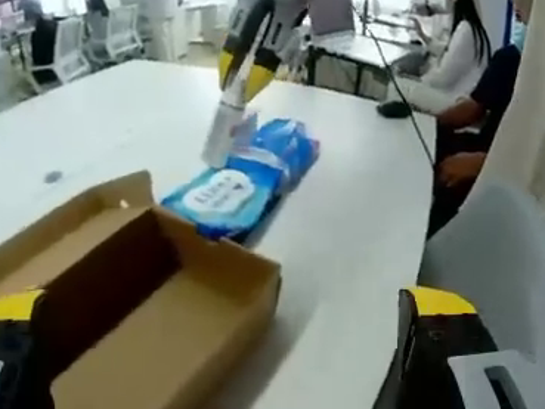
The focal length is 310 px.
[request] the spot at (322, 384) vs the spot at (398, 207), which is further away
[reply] spot at (398, 207)
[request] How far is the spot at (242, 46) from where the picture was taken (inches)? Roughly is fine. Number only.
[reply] 13
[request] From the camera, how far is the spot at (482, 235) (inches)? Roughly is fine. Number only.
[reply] 12
